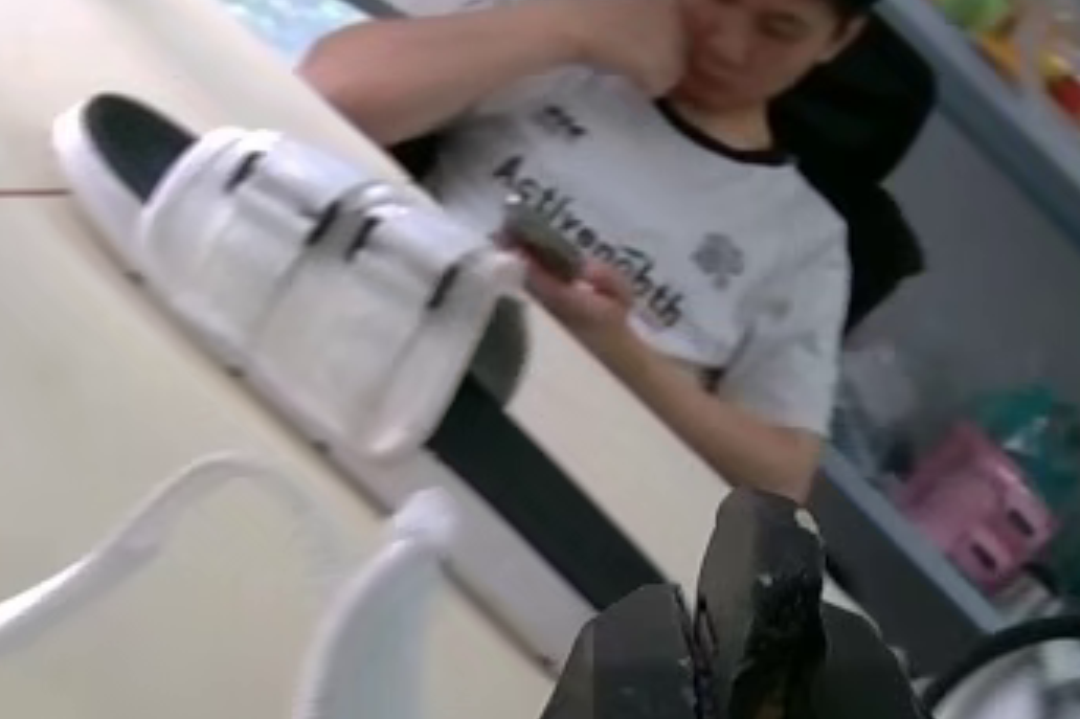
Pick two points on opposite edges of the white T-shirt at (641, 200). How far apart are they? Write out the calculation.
Real span ≈ 38.6 cm
Edge pixels: (492, 98), (839, 336)
Apparent span = √((839 - 492)² + (336 - 98)²) = 421 px
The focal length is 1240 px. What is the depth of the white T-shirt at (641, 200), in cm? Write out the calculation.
Distance from the camera = focal length · real span / apparent span = 1240 · 38.6 / 421 = 113.7 cm
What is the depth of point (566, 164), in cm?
109.1
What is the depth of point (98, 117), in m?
0.39
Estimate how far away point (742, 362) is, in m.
1.15
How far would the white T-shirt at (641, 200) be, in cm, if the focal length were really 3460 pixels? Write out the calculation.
Distance from the camera = focal length · real span / apparent span = 3460 · 38.6 / 421 = 317.2 cm
